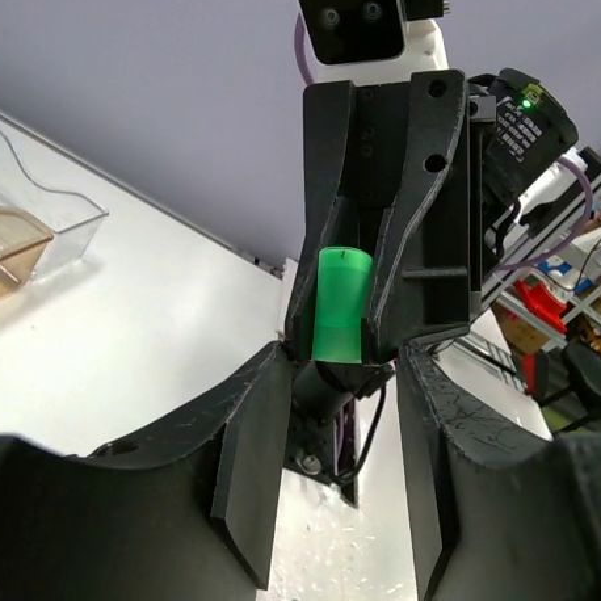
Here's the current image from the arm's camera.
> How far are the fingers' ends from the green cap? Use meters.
0.024 m
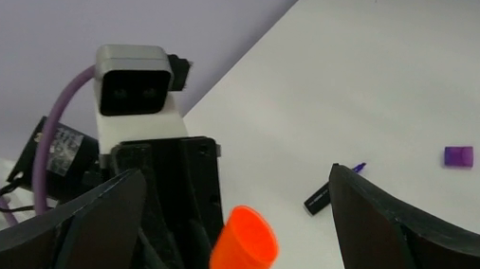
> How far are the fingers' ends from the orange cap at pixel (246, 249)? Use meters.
0.029 m
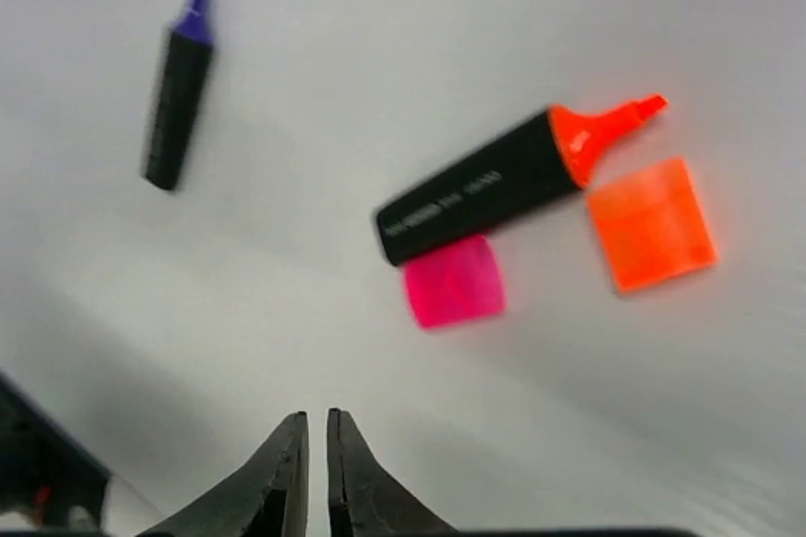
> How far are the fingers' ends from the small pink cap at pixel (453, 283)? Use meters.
0.083 m
